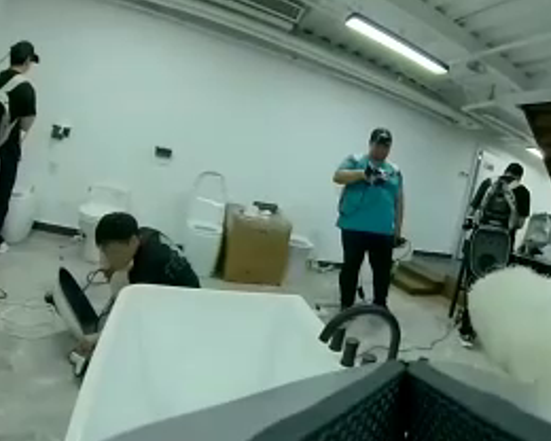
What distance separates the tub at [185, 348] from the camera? 126 cm
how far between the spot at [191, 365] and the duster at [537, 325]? 130 cm
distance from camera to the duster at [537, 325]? 15 cm
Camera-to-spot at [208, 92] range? 347 cm
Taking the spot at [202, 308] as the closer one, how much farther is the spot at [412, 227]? 297 cm
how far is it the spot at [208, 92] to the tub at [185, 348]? 289 cm
